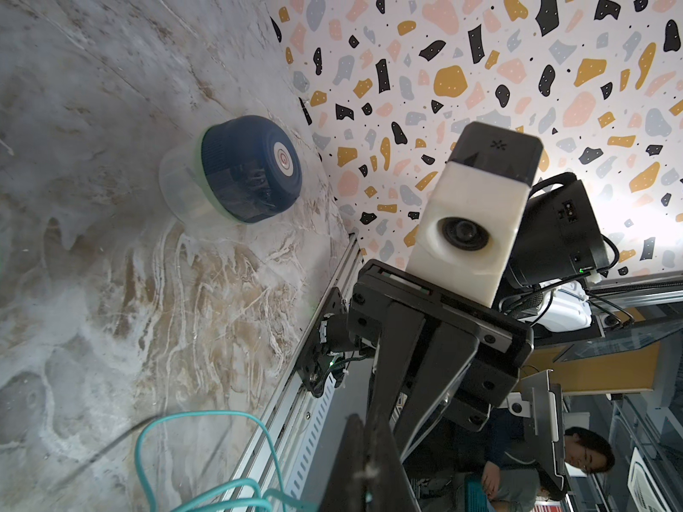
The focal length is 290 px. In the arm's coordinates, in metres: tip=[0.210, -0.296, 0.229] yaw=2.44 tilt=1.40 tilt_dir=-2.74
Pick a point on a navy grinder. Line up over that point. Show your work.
Navy grinder: pixel (249, 169)
Where the gripper would land: (7, 450)
Offset right in the picture ≈ 0.009 m
Offset up in the picture ≈ 0.187 m
Picture right, in the arm's axes = (cos(yaw), sin(yaw)) = (cos(2.44), sin(2.44)) = (-0.764, 0.645)
Picture up, in the arm's axes = (-sin(yaw), cos(yaw)) = (-0.645, -0.764)
Move = offset right × picture right + offset up × picture up = 0.009 × (-0.764, 0.645) + 0.187 × (-0.645, -0.764) = (-0.127, -0.137) m
Goal = tip + move = (0.210, -0.296) + (-0.127, -0.137) = (0.083, -0.433) m
Length of the move = √((-0.127)² + (-0.137)²) = 0.187 m
Lined up before the move (within 0.02 m)? 0.187 ≥ 0.02, so no
